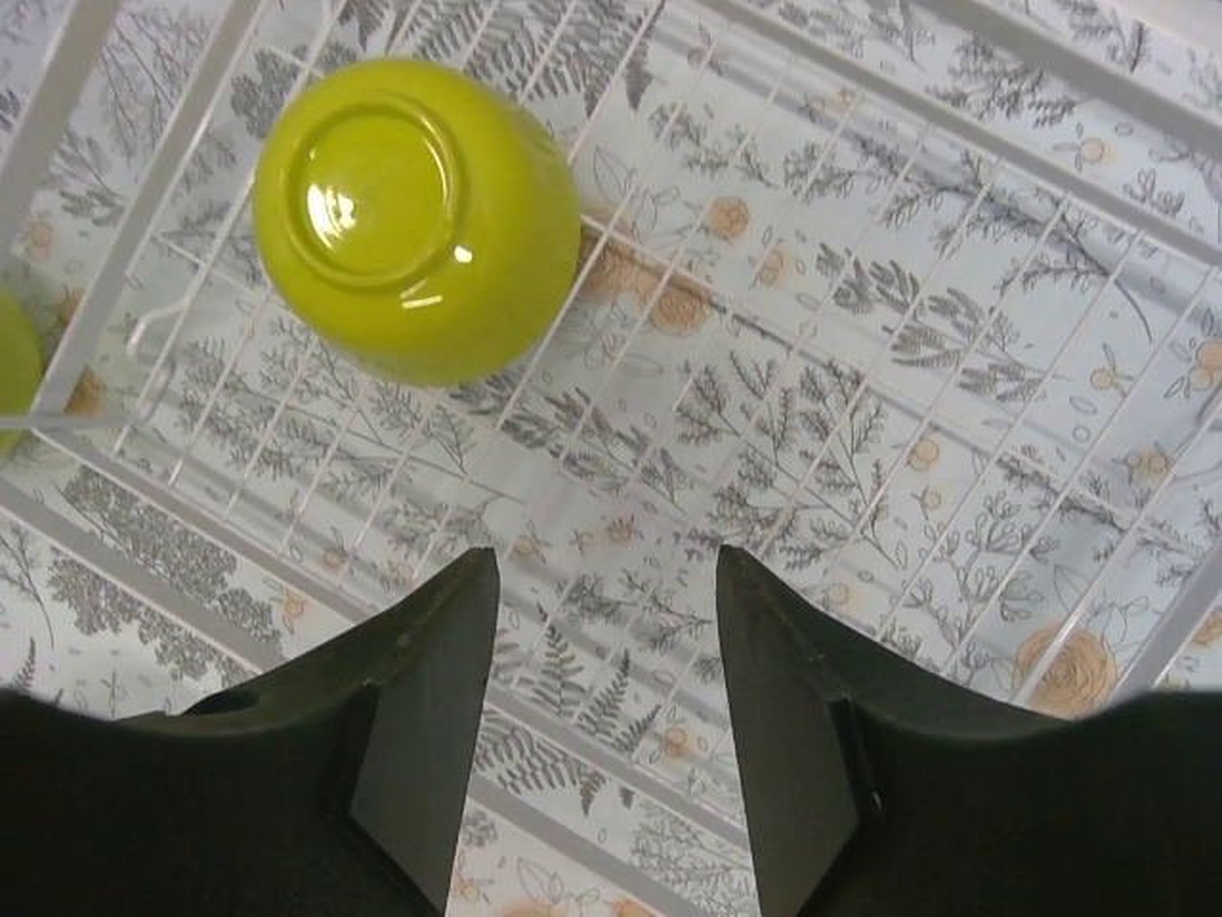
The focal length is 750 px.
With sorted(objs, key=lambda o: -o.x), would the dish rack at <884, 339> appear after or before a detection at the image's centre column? Before.
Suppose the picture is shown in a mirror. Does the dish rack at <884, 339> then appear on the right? No.
